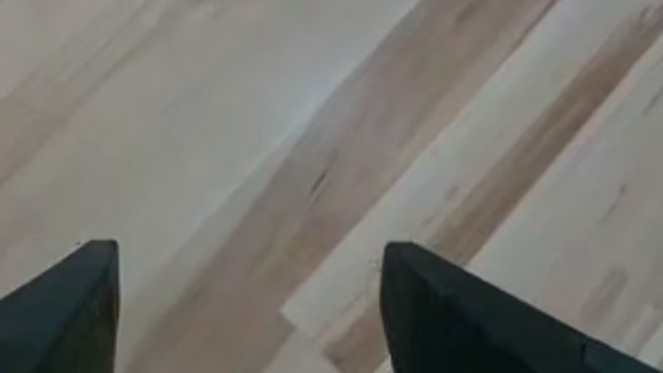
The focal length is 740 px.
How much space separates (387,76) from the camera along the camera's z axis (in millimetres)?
317

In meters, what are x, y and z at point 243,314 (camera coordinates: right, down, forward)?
(-0.035, 0.049, 0.287)

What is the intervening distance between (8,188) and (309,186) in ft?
0.387

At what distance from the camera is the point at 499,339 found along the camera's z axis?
0.081 m

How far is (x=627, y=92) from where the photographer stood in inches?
13.84

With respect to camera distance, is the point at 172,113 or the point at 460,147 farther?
the point at 460,147

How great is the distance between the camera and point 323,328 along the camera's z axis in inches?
11.68

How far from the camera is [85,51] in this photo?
0.277m

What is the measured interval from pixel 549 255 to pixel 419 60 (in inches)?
3.84

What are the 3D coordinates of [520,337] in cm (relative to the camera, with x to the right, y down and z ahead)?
(1.9, 1.6, 8.2)

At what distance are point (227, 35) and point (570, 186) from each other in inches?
6.27

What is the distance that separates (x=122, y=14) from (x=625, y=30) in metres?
0.223

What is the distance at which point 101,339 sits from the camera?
0.088 metres

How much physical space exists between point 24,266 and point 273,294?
0.315 feet

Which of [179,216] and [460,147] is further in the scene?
[460,147]

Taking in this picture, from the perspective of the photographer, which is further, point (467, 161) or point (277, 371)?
point (467, 161)

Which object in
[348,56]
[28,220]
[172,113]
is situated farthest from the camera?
[348,56]

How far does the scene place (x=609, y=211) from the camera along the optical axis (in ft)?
1.122

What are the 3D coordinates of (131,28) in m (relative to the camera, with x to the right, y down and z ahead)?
(-0.080, -0.063, 0.284)

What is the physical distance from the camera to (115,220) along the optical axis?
0.275 metres

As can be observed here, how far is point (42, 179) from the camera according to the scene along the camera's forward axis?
0.877 ft

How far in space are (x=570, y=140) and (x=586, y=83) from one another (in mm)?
27

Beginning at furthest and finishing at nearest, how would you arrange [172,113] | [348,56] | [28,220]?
[348,56] > [172,113] > [28,220]
